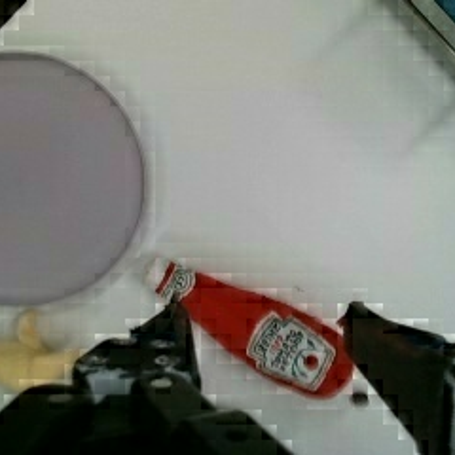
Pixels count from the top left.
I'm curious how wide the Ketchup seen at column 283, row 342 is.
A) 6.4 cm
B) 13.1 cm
A
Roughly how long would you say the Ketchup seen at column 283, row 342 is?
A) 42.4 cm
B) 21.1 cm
B
